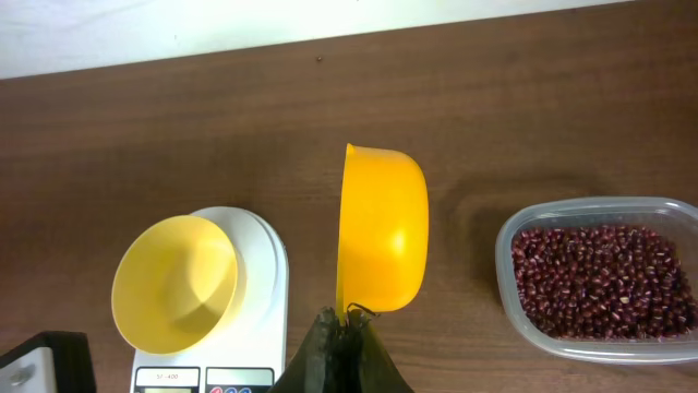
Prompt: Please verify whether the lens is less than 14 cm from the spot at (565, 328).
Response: No

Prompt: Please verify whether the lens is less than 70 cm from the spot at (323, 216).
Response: Yes

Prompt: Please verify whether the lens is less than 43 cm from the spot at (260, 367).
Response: Yes

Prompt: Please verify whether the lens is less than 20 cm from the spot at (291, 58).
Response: No

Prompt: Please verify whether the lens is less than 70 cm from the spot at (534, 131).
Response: Yes

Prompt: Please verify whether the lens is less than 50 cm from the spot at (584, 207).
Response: Yes

